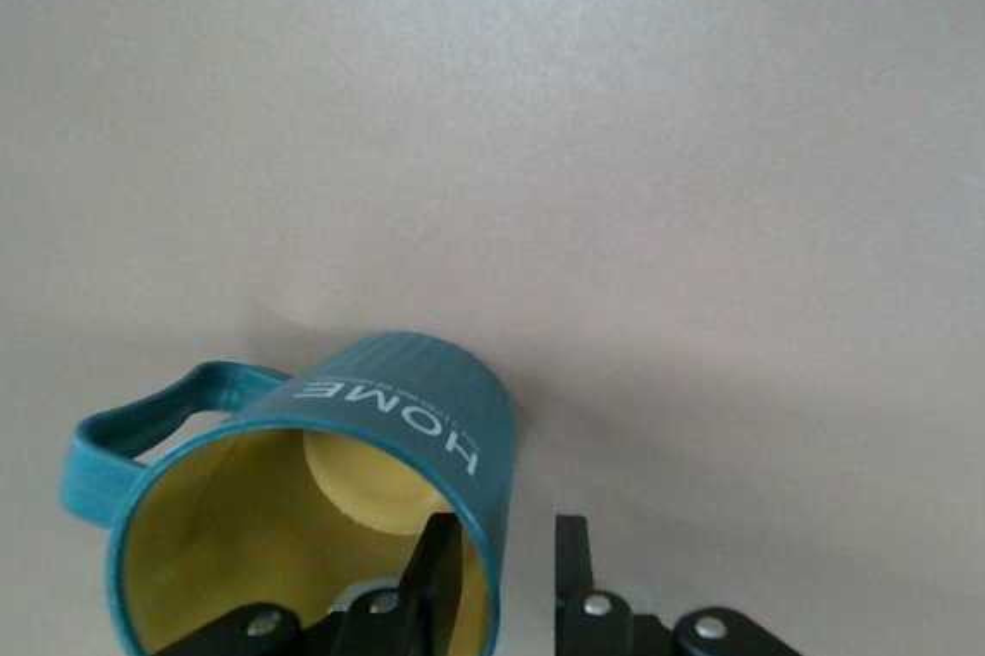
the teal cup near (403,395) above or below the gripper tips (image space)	Above.
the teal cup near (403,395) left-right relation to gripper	Left.
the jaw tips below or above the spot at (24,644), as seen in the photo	Above.
